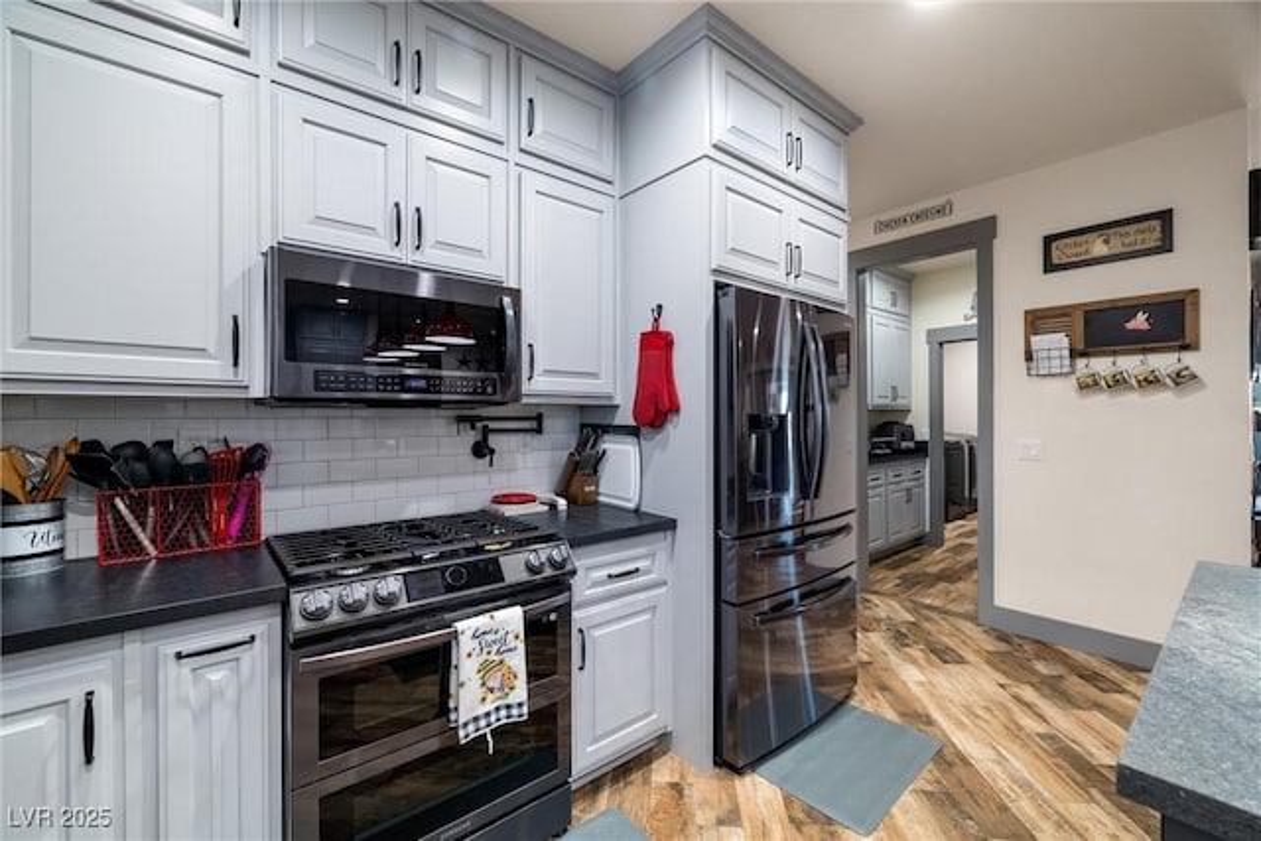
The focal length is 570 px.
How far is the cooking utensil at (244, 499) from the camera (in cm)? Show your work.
Endpoints: (260, 442), (234, 543)
Physical span ≈ 32.5 cm
Span in pixels = √((260 - 234)² + (543 - 442)²) = 104 px
Depth = focal length · physical span / span in pixels = 570 · 32.5 / 104 = 178.1 cm
